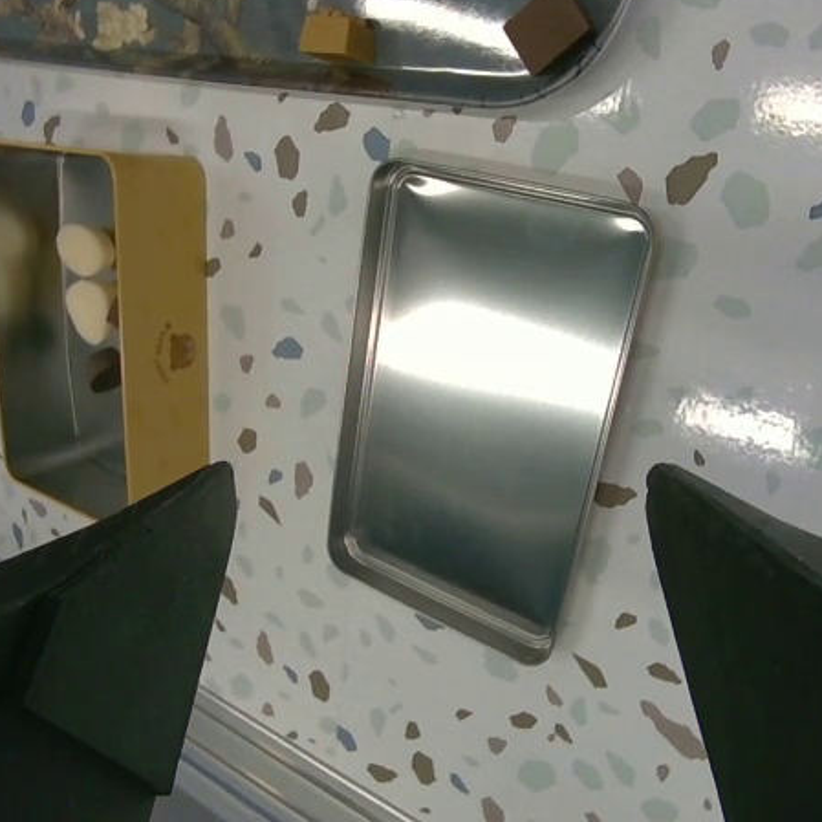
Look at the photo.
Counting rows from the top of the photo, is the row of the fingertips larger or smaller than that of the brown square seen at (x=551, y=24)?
Larger.
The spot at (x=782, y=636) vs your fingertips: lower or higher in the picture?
Lower.
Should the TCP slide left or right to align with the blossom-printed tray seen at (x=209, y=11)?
left
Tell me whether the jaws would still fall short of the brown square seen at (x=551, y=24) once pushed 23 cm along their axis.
No.
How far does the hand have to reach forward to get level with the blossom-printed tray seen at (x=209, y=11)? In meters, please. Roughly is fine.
0.26
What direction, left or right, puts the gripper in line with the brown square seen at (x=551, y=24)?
right
